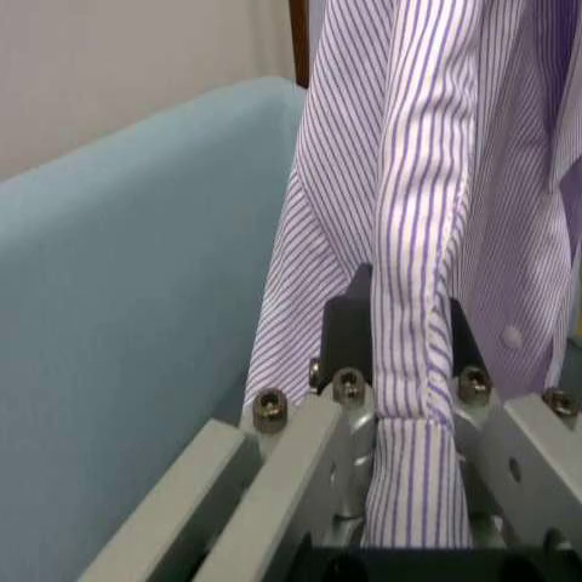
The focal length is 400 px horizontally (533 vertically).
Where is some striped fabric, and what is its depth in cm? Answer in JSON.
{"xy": [463, 120], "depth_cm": 10.9}
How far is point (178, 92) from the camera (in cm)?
73.4
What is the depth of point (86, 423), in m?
0.508
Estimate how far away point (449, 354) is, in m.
0.105
